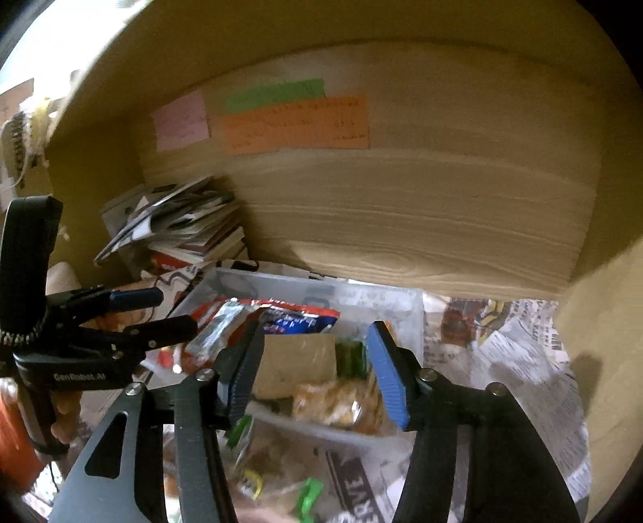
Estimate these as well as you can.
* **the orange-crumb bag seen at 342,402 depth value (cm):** 14.7
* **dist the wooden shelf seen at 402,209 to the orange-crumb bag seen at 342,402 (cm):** 22.5
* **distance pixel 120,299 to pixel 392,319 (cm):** 30.6
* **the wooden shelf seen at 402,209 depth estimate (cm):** 28.1
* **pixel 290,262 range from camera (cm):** 39.5
